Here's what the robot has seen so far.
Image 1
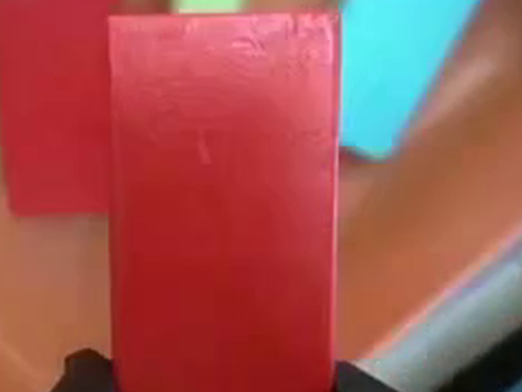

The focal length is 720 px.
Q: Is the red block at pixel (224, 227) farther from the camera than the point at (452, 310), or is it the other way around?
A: Probably the point at (452, 310).
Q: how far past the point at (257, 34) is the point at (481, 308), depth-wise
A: Something like 14.4 cm.
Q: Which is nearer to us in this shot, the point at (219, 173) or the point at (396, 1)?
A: The closer one is the point at (219, 173).
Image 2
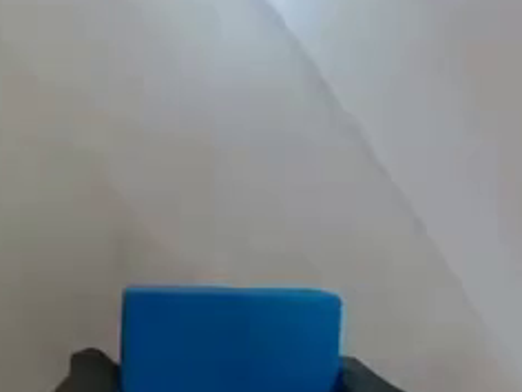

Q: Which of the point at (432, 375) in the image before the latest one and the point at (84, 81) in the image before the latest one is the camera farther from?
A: I think the point at (432, 375) in the image before the latest one.
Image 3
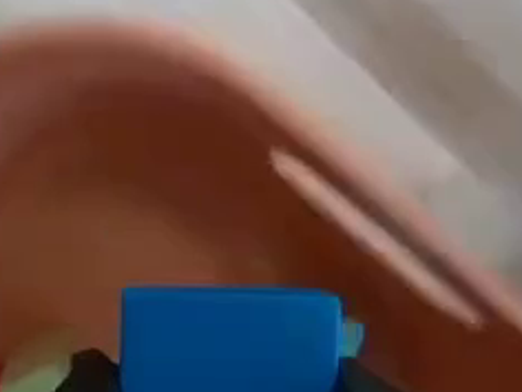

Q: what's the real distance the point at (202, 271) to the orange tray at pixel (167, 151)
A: About 3.1 cm apart.
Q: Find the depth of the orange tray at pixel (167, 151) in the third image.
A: 17.5 cm from the camera.
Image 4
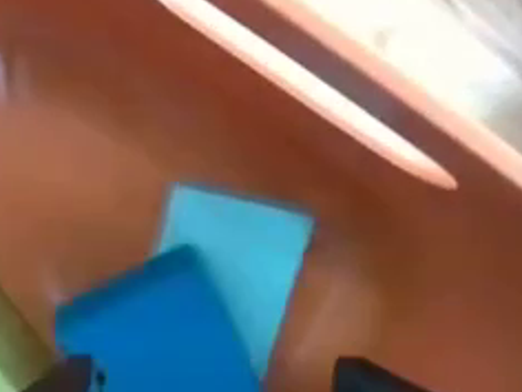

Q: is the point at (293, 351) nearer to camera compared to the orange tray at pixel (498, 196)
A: nope
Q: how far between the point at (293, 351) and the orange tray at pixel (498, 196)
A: It comes to 8.1 cm.
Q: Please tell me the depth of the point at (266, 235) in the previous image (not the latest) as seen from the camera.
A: Roughly 18.3 cm from the viewpoint.
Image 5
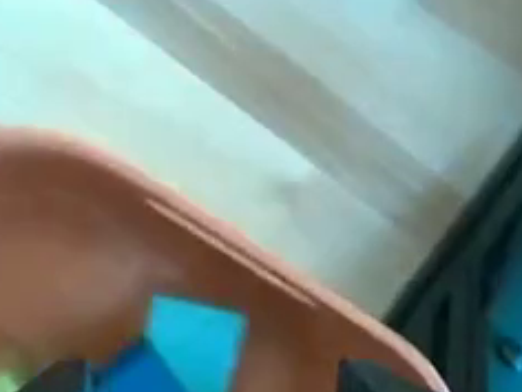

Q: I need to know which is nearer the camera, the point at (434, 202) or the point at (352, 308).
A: The point at (352, 308) is in front.
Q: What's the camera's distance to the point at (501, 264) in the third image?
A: Depth: 19.7 cm.
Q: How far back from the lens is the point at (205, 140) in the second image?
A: Around 13.5 cm.
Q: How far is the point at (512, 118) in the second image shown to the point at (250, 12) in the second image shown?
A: About 5.3 cm apart.
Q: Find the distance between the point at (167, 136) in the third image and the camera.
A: 17.5 cm or so.
